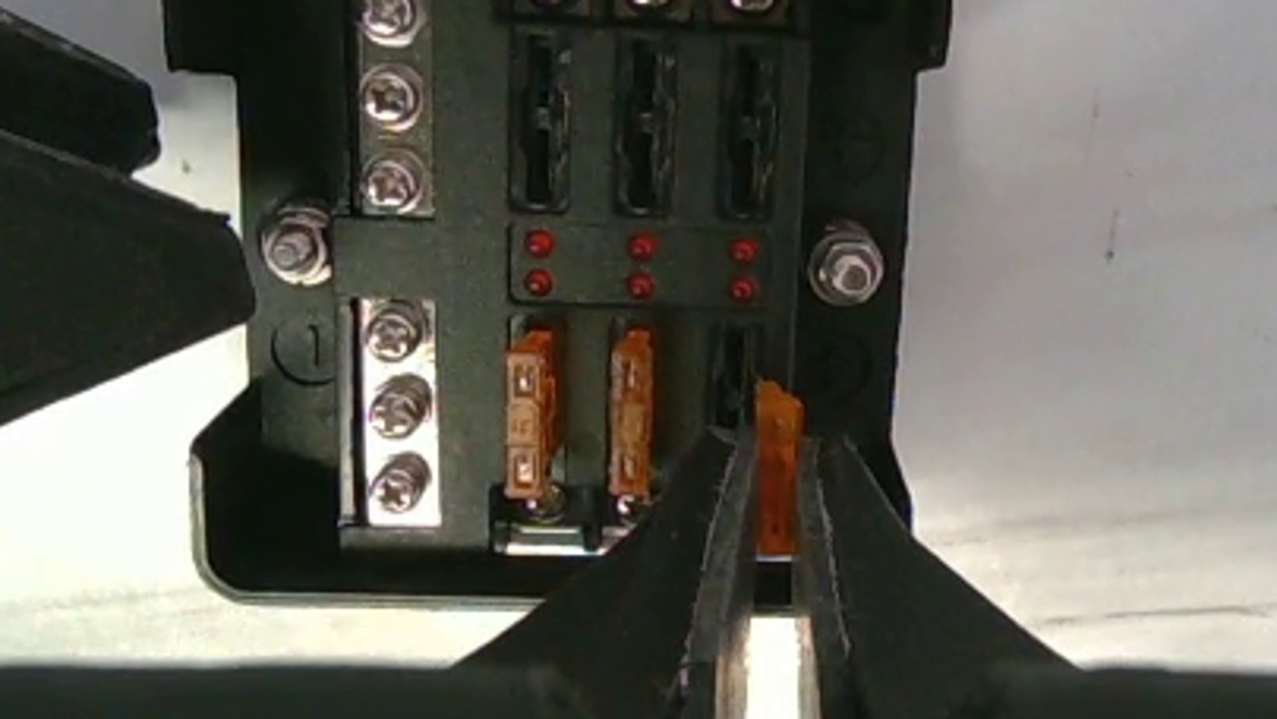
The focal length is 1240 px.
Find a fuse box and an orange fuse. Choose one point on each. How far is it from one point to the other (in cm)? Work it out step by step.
Fuse box: pixel (569, 20), depth ≈ 14.5 cm
Orange fuse: pixel (783, 420), depth ≈ 14.9 cm
Gap across the image ≈ 5.3 cm
Depth gap = 14.9 - 14.5 = 0.4 cm
Distance = sqrt(gap across the image^2 + depth gap^2) = sqrt(5.3^2 + 0.4^2) = 5.3 cm
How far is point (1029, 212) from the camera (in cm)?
18.1
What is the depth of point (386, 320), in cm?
14.9
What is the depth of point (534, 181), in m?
0.15
